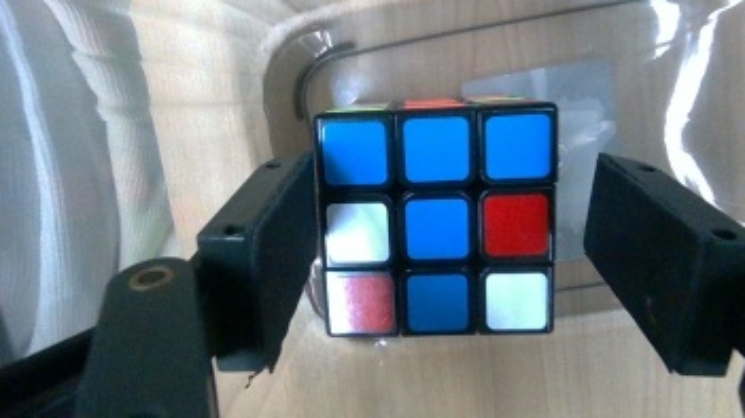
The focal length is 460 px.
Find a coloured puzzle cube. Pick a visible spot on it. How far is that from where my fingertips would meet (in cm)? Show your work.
Where the fingertips would meet: at (443, 189), depth: about 11.2 cm
Coloured puzzle cube: at (436, 175), depth: about 8.9 cm
Forward = object depth - fingertip depth = 8.9 - 11.2 = -2.3 cm
Right of the fingertips: about -0.3 cm
Down from the fingertips: about -0.4 cm
Straight-line distance = sqrt(forward^2 + right^2 + down^2) = sqrt((-2.3)^2 + (-0.3)^2 + (-0.4)^2) = 2.4 cm
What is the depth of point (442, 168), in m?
0.089
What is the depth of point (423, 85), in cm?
16.3
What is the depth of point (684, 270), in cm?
7.1
